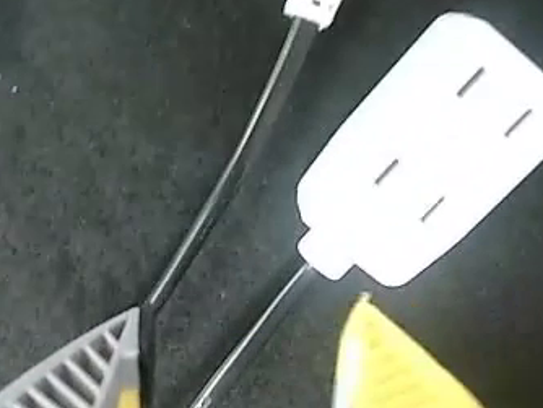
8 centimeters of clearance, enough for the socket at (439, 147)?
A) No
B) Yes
B
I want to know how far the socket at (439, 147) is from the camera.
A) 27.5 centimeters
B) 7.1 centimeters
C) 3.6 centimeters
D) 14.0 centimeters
D
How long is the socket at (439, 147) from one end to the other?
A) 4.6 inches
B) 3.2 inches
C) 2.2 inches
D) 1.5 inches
C
